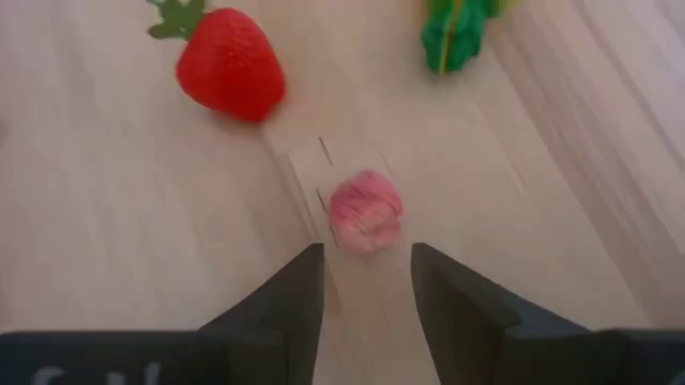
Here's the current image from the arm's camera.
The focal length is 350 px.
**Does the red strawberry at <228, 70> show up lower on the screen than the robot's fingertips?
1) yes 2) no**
2

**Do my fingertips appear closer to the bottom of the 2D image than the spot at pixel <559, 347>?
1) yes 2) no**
2

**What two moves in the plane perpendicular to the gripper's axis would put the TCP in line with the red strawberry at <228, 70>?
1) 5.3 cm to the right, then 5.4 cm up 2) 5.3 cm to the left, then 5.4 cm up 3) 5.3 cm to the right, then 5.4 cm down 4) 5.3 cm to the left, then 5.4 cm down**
2

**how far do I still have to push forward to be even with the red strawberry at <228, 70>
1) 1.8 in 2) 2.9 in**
1

